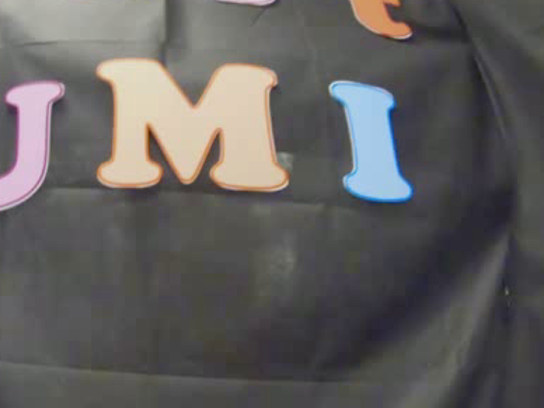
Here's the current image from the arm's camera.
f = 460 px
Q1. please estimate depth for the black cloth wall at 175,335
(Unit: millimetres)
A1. 826 millimetres

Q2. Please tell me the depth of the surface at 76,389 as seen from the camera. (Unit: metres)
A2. 0.74 metres

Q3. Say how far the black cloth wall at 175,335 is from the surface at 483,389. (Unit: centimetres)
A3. 77 centimetres

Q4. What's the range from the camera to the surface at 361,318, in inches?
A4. 37 inches

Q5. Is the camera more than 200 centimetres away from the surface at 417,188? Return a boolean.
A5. false

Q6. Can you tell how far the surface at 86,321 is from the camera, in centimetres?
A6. 79 centimetres

